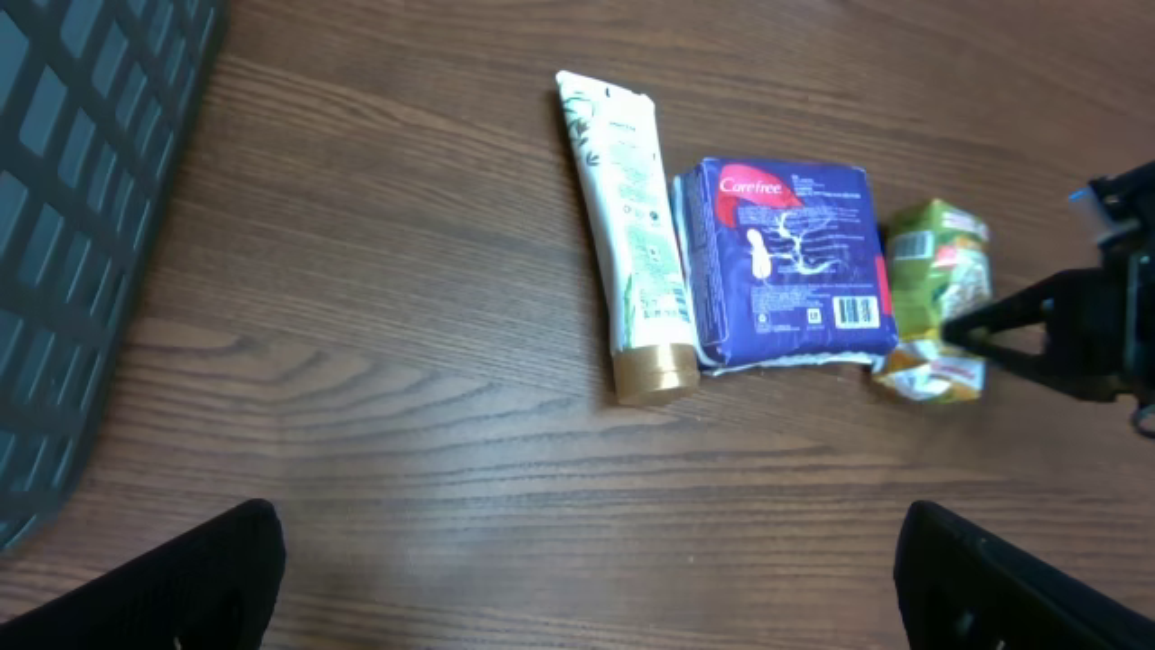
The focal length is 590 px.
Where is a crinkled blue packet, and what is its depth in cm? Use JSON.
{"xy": [784, 262], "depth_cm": 34.2}
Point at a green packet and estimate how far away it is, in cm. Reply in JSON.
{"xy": [935, 241], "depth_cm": 38.4}
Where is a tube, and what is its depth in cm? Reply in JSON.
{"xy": [610, 125], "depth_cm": 36.4}
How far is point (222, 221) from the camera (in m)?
0.319
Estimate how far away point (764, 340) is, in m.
0.332
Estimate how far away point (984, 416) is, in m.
0.424
